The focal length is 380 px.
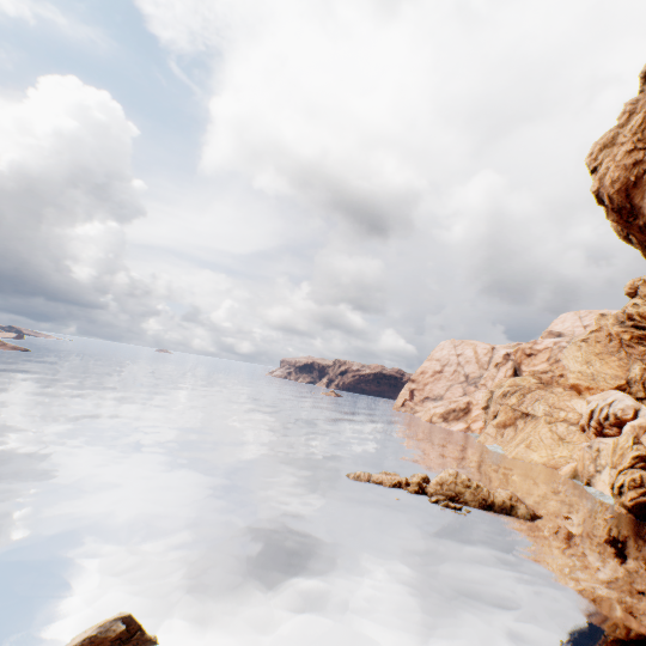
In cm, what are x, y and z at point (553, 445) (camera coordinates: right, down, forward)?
(3906, 2081, 6341)

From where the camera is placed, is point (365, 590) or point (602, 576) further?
point (602, 576)

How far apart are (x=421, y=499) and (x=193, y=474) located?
19959 millimetres

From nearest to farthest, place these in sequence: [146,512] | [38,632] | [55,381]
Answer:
[38,632] → [146,512] → [55,381]

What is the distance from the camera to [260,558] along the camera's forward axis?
20.2m

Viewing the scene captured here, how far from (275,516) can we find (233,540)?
447cm

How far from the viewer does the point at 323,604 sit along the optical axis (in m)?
17.0

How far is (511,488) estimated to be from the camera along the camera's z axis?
4312 centimetres

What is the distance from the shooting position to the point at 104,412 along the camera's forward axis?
168 feet

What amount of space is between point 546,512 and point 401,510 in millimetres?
16210

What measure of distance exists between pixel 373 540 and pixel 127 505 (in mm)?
15528

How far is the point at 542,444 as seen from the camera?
211 feet

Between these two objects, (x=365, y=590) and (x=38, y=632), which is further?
(x=365, y=590)

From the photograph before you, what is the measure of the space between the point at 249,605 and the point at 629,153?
103ft

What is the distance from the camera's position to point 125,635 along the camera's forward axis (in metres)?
13.1

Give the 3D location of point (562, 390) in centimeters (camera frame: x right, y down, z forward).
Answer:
(4778, 1352, 7440)

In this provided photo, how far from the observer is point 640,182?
72.0ft

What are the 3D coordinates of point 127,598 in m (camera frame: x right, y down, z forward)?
(-7.78, 11.04, 15.62)

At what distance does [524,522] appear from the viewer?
3212 cm

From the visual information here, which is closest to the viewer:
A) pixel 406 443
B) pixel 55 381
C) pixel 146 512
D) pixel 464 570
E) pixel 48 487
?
pixel 464 570

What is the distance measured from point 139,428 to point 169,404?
20.9 metres

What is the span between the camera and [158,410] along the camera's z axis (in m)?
57.8

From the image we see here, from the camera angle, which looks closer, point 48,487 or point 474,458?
point 48,487
